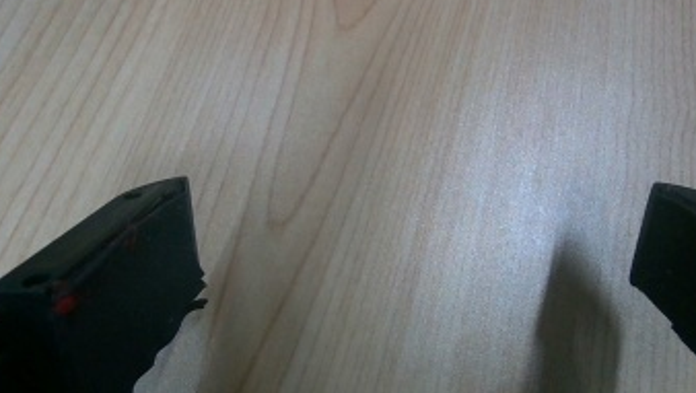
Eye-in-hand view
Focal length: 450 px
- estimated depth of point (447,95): 4.6 inches.
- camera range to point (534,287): 4.0 inches.
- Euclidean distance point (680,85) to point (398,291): 3.9 inches.
